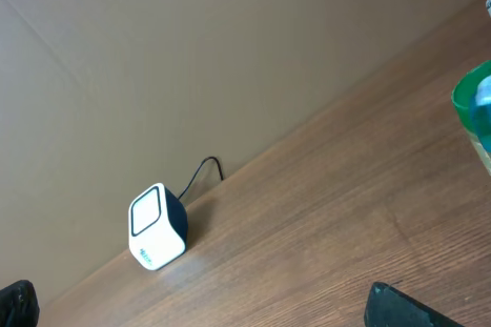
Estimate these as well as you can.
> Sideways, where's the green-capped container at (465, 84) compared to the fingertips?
About 19.6 centimeters right.
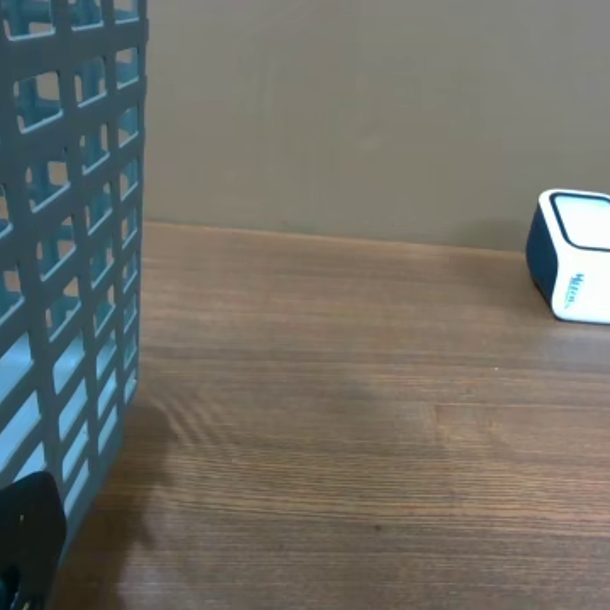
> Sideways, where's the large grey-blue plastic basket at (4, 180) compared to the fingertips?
About 8.4 centimeters left.
